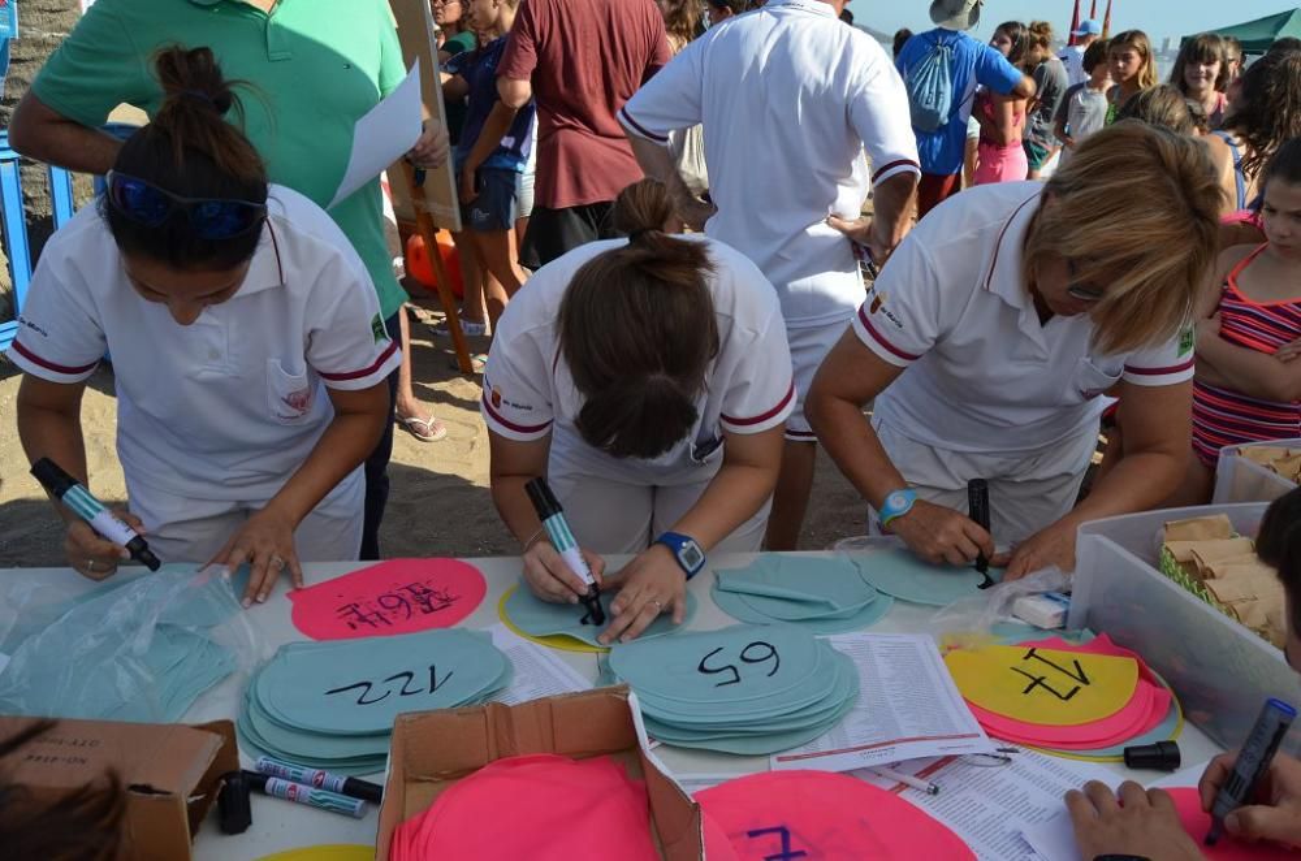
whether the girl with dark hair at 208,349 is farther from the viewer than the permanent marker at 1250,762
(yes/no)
Yes
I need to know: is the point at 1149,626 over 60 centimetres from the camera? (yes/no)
Yes
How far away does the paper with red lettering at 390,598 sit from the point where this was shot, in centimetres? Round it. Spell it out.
One hundred fifty-one centimetres
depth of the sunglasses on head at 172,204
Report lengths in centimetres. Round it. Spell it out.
One hundred thirty-six centimetres
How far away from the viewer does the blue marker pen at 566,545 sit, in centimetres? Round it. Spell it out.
One hundred forty-eight centimetres
